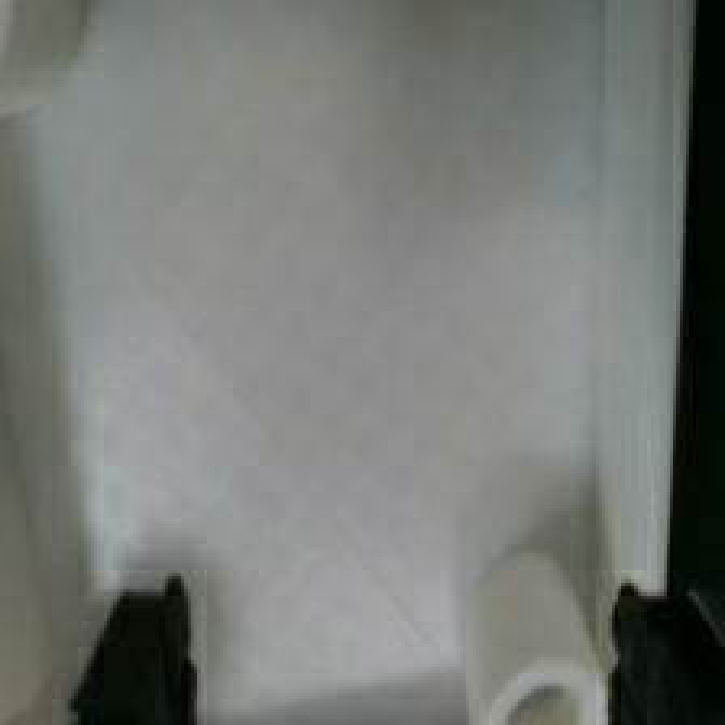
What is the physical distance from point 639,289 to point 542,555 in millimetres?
43

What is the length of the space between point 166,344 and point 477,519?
9.1 cm

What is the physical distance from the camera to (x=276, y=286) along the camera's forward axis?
137 millimetres

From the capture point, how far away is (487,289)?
13.8 cm

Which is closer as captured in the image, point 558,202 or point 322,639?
point 558,202

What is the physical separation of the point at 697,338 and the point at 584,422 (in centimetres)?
2.9

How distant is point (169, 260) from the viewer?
0.446ft

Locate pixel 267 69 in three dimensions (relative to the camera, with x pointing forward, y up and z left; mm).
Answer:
(128, 40, 25)

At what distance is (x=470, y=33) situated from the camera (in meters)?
0.126

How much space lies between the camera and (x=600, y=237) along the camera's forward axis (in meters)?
0.132

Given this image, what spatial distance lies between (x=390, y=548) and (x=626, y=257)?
0.252 ft

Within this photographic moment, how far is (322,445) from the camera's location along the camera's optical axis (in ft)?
0.477

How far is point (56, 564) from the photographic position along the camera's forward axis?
5.10 inches

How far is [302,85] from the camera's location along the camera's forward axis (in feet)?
0.422

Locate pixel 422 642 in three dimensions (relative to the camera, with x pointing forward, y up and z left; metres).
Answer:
(0.146, -0.046, -0.016)

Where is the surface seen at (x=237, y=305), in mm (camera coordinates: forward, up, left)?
(138, 8, 35)

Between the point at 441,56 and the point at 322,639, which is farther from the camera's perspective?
the point at 322,639

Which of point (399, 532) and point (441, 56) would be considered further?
point (399, 532)

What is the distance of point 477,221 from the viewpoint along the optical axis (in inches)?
5.30

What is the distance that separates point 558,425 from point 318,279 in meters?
0.070

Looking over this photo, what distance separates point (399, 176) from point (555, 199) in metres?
0.041
